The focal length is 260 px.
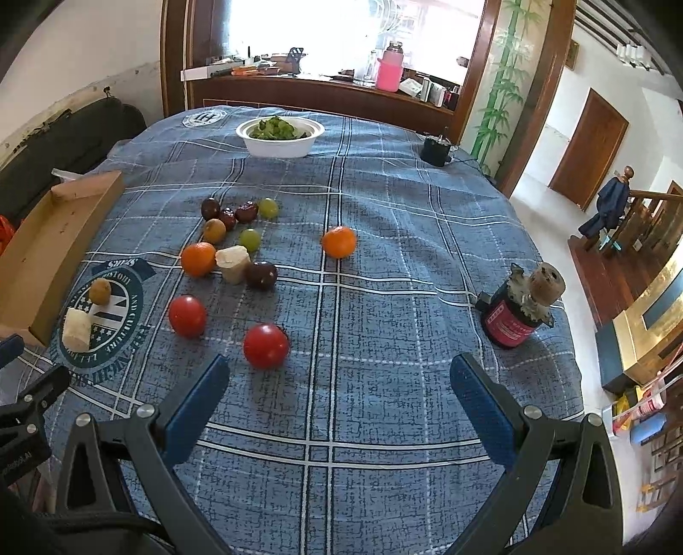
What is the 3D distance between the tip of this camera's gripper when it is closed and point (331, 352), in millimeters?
74

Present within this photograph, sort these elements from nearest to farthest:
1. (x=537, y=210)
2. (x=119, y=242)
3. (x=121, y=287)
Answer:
(x=121, y=287)
(x=119, y=242)
(x=537, y=210)

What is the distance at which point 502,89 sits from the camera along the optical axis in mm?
604

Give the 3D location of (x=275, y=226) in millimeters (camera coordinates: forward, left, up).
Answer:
(292, 72, 64)

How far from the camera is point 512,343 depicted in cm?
21.1

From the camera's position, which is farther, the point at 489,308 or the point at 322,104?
the point at 322,104

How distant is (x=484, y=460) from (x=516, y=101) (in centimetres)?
105.2

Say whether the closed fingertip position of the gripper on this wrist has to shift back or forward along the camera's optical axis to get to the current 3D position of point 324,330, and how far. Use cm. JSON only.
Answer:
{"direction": "forward", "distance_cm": 8.3}

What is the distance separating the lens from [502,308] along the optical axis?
20.6cm

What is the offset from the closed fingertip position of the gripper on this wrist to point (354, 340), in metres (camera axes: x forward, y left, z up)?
(0.081, -0.012, -0.011)

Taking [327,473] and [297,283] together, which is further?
[297,283]

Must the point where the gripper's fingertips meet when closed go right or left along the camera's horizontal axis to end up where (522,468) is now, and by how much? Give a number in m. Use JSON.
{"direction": "right", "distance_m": 0.044}

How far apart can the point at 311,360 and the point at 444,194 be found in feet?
1.112

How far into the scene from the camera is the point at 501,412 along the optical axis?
2.50 inches

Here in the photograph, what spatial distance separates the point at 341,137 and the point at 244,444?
1.819 feet

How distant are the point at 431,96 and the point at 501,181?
0.401 meters

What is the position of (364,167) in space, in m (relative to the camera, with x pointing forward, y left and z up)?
(0.409, -0.043, 0.190)

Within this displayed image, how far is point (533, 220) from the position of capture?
1903 mm

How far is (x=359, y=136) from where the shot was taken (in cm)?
51.8

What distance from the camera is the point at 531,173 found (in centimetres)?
275.2

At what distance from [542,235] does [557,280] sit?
7.530 feet

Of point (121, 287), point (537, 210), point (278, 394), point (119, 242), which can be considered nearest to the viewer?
point (278, 394)

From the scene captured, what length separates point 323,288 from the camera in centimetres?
24.1

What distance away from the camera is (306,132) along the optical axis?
415 mm

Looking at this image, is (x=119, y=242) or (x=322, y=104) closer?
(x=119, y=242)

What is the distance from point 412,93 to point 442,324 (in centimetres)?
81.4

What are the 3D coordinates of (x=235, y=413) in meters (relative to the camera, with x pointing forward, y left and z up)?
(0.156, 0.071, -0.091)
